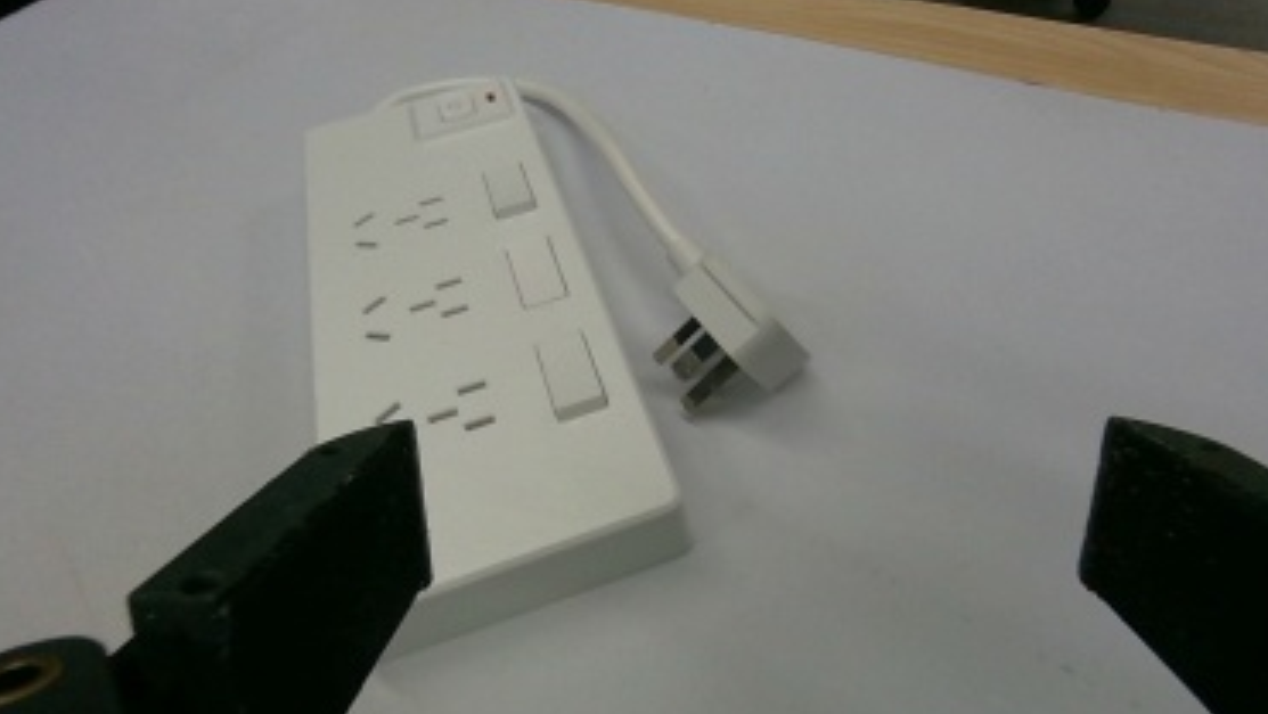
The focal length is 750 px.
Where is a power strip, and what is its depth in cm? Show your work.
Location: (466, 343)
Endpoints: (318, 403), (603, 308)
Span in the image = √((603 - 318)² + (403 - 308)²) = 300 px
Actual span ≈ 8.3 cm
Distance from the camera = focal length · actual span / span in the image = 750 · 8.3 / 300 = 20.8 cm
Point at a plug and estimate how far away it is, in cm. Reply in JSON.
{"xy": [733, 339], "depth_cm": 19.6}
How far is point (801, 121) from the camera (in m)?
0.306
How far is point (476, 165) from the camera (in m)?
0.263
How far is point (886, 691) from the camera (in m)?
0.168
